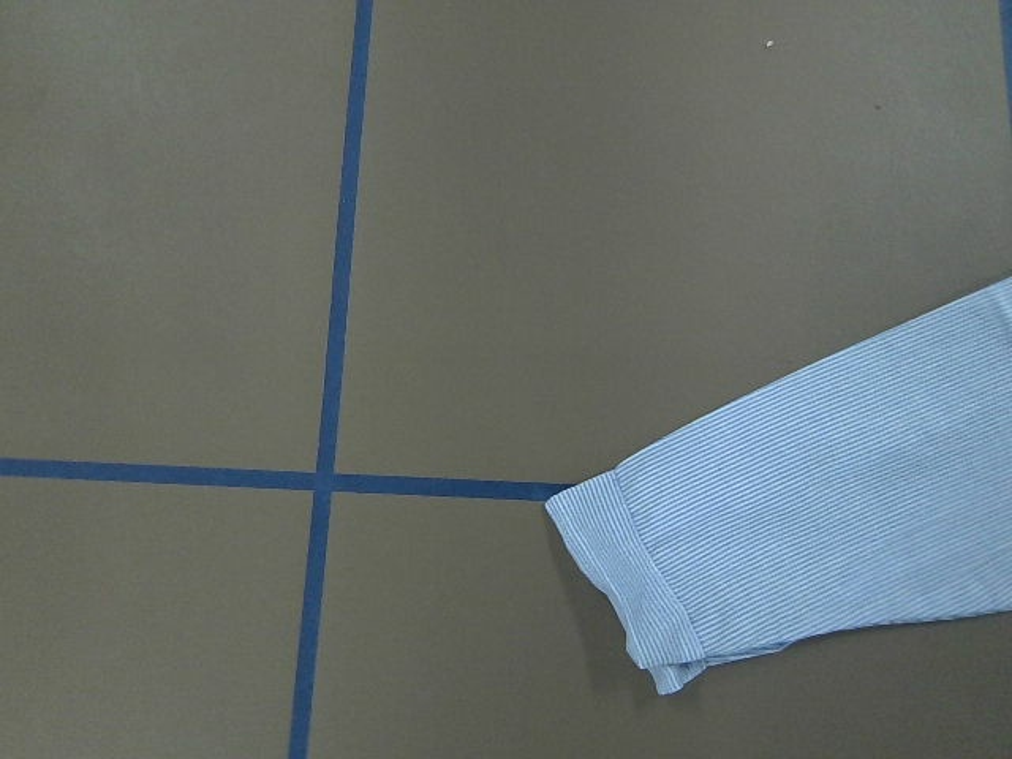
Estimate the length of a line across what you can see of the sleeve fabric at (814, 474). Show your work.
Real size: about 13.8 cm
Edges: (774, 383), (880, 624)
Apparent size = sqrt((880 - 774)^2 + (624 - 383)^2) = 263 px
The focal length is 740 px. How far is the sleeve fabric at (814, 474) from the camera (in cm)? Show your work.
Distance from the camera = focal length * real size / apparent size = 740 * 13.8 / 263 = 38.8 cm
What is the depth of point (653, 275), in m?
0.423
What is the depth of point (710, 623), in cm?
38.3
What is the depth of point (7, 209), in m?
0.429
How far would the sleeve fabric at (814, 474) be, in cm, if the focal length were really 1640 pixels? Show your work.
Distance from the camera = focal length * real size / apparent size = 1640 * 13.8 / 263 = 86.1 cm
